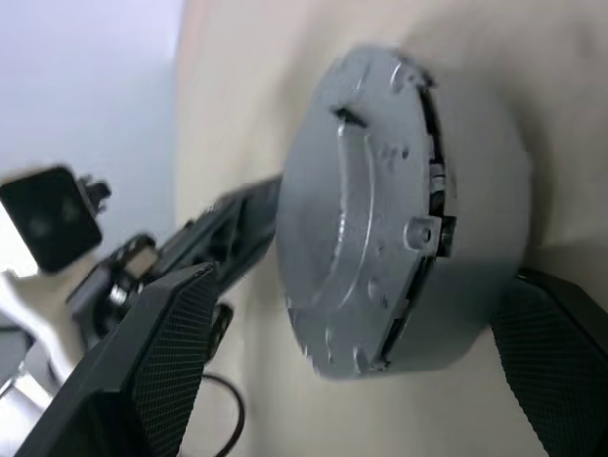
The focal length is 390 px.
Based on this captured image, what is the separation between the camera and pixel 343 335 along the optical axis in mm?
89

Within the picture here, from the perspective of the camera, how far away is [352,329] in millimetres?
86

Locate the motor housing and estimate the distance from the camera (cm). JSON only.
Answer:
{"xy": [462, 220], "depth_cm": 7.0}

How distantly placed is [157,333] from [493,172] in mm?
68

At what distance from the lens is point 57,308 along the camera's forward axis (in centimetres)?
14.6

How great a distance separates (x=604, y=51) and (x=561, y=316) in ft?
0.19

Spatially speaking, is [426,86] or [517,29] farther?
[517,29]

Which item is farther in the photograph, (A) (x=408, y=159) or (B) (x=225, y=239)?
(B) (x=225, y=239)

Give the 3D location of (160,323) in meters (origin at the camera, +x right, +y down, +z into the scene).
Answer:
(-0.025, 0.017, 0.067)

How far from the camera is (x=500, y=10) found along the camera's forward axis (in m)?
0.10

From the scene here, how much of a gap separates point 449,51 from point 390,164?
0.07m

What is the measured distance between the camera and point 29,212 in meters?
0.14

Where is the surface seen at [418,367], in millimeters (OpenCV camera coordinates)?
(26, 31, 86)

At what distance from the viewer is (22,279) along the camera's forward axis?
0.14 metres

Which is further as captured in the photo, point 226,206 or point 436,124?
point 226,206

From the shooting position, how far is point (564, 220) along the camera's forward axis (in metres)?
0.09

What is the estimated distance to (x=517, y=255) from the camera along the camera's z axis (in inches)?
3.09

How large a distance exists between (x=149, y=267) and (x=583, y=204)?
0.14 meters
